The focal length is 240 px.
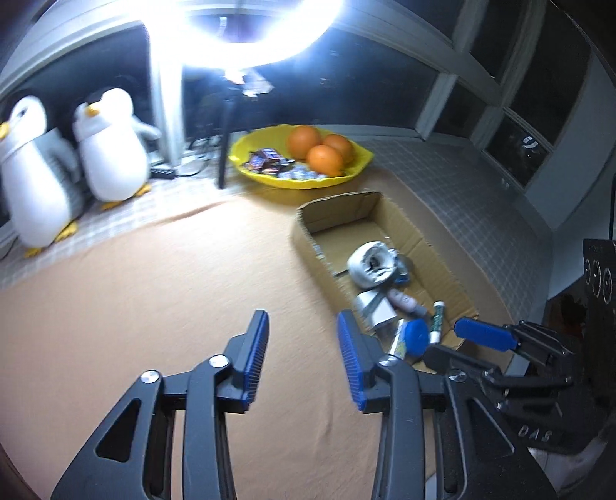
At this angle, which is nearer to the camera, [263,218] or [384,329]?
[384,329]

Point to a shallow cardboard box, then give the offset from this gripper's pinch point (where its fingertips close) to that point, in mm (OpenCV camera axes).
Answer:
(339, 209), offset (55, -105, 225)

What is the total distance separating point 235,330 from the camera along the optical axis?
259mm

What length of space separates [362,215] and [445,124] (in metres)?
0.94

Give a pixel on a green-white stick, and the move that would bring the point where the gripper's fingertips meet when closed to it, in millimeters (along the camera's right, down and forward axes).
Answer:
(437, 319), offset (193, 57, 164)

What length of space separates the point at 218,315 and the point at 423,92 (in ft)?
3.16

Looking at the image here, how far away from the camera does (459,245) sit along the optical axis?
440mm

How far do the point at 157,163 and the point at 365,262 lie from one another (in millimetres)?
448

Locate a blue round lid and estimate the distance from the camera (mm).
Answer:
(417, 334), 266 mm

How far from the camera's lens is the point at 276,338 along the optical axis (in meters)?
0.26

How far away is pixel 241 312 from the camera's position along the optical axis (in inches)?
10.78

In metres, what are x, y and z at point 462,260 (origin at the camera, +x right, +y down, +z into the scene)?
(0.331, 0.010, 0.413)

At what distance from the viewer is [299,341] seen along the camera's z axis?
10.48 inches

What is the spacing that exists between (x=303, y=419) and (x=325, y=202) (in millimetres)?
279

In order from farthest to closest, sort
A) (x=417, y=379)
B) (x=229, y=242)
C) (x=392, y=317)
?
(x=229, y=242), (x=392, y=317), (x=417, y=379)

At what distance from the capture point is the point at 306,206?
1.020ft

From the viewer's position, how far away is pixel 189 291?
27.3 centimetres

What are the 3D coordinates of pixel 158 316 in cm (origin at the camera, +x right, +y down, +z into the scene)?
(-17.8, 7.5, 24.5)

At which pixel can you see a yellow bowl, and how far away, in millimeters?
(269, 180), 360 millimeters

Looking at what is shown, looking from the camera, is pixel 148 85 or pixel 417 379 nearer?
pixel 417 379

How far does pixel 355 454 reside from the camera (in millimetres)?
191
